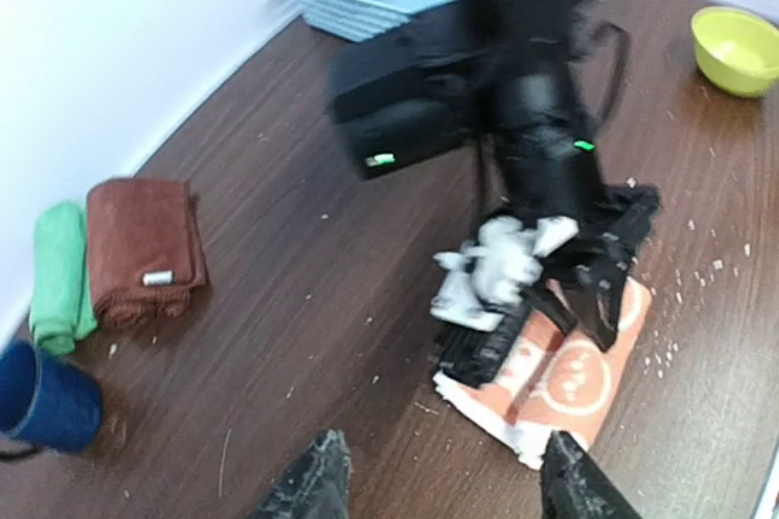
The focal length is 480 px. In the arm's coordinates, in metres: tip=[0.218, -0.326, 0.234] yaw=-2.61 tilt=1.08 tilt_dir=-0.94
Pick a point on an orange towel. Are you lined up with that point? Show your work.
Orange towel: pixel (555, 384)
Where the gripper would land if it went straight down: (502, 497)
Offset right in the image ≈ 0.037 m
Offset up in the image ≈ 0.064 m
Image right, in the arm's axes = (cos(yaw), sin(yaw)) = (cos(-2.61), sin(-2.61)) = (-0.862, -0.507)
Image up, in the arm's axes = (-sin(yaw), cos(yaw)) = (0.507, -0.862)
Move = offset right * image right + offset up * image up = 0.037 * (-0.862, -0.507) + 0.064 * (0.507, -0.862) = (0.001, -0.074) m
Goal = tip + move = (0.218, -0.326) + (0.001, -0.074) = (0.219, -0.400) m
Distance to move = sqrt(0.001^2 + (-0.074)^2) = 0.074 m
Lined up (within 0.02 m)? 0.074 >= 0.02, so no
